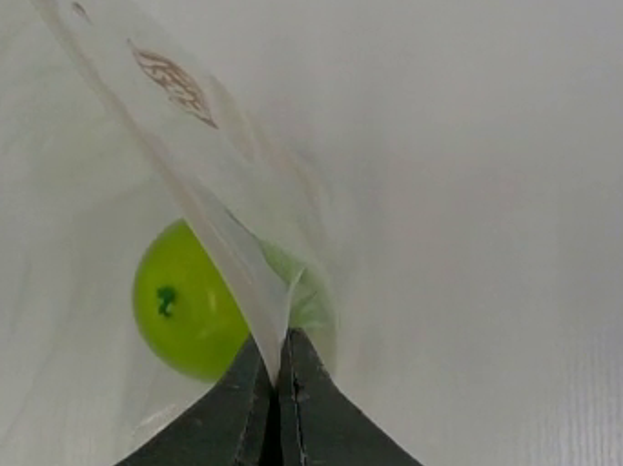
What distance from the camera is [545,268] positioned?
34.2cm

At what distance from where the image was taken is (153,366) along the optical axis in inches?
14.28

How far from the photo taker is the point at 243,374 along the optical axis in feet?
0.374

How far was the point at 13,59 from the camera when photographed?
1.371 ft

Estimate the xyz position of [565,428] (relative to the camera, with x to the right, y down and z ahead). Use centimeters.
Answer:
(11.5, 8.9, 32.3)

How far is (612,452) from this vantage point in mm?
317

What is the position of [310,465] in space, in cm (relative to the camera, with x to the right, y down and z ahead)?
(0.0, 2.6, 8.0)

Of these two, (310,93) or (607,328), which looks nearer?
(607,328)

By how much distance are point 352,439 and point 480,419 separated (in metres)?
0.259

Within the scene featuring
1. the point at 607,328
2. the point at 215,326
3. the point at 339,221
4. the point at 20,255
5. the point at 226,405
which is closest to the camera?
the point at 226,405

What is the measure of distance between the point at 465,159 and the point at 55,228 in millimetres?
223

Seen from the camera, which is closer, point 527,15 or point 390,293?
point 390,293

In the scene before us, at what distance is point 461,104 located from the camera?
14.59 inches

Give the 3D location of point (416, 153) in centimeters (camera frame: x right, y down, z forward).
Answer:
(5.3, -4.0, 36.8)

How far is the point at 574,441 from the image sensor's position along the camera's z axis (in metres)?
0.321

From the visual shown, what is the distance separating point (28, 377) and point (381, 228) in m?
0.202

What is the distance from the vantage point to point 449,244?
0.353 metres

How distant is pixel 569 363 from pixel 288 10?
239 mm

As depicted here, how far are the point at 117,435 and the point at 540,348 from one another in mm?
212

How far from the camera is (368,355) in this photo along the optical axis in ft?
1.135

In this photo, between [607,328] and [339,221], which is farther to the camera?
[339,221]

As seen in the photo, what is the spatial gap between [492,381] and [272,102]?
0.605 ft

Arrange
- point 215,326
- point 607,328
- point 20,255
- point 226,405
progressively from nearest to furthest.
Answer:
point 226,405 < point 215,326 < point 607,328 < point 20,255
